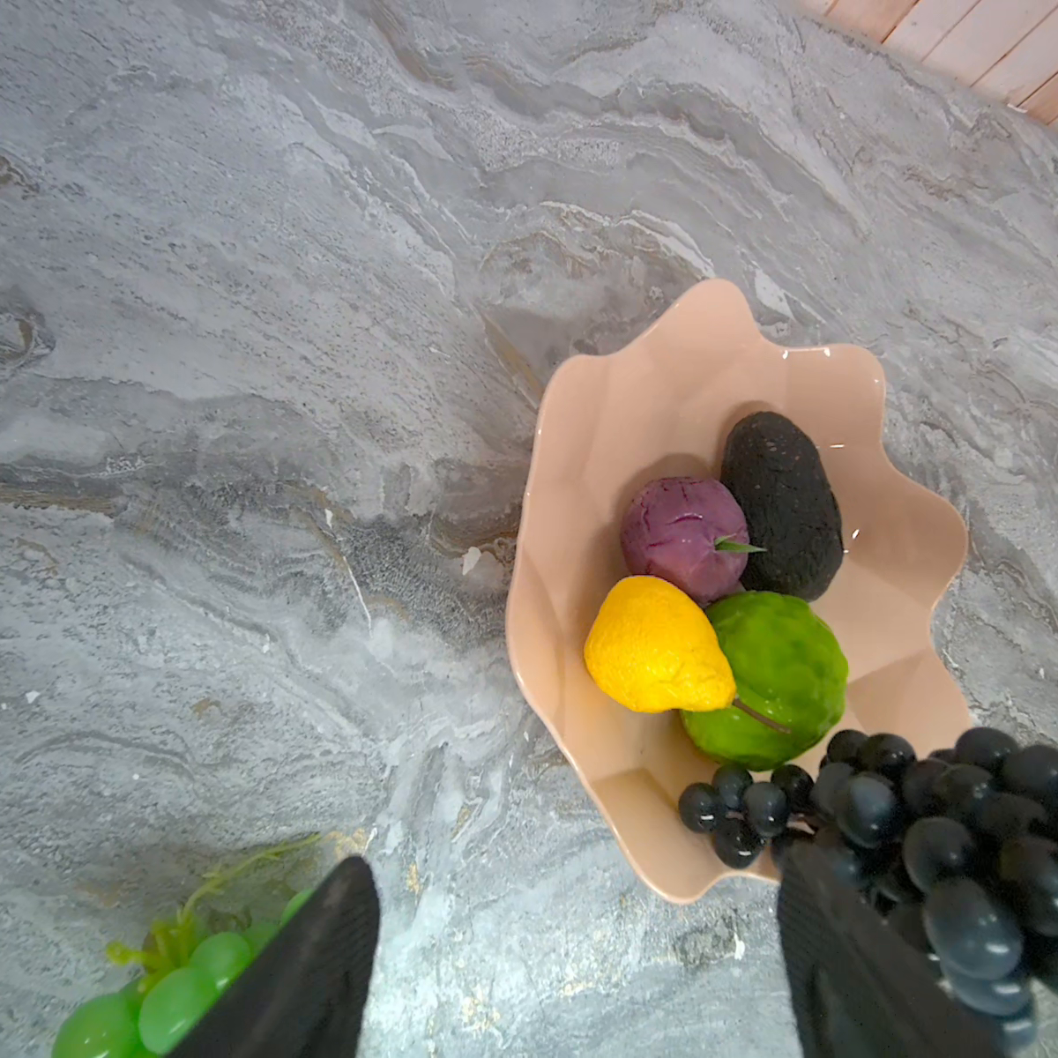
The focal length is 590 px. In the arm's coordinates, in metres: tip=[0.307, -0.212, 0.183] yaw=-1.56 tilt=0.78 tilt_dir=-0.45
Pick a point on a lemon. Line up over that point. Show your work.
Lemon: pixel (650, 646)
Where the gripper would land: (405, 763)
Gap right in the picture ~ 0.080 m
Gap up in the picture ~ 0.042 m
Picture right, in the arm's axes = (cos(yaw), sin(yaw)) = (cos(-1.56), sin(-1.56)) = (0.011, -1.000)
Picture up, in the arm's axes = (-sin(yaw), cos(yaw)) = (1.000, 0.011)
Move = gap right * picture right + gap up * picture up = 0.080 * (0.011, -1.000) + 0.042 * (1.000, 0.011) = (0.043, -0.080) m
Target = tip + move = (0.307, -0.212) + (0.043, -0.080) = (0.350, -0.292) m
Distance to move = sqrt(0.043**2 + (-0.080)**2) = 0.091 m
Already lined up (within 0.02 m)? 0.091 >= 0.02, so no
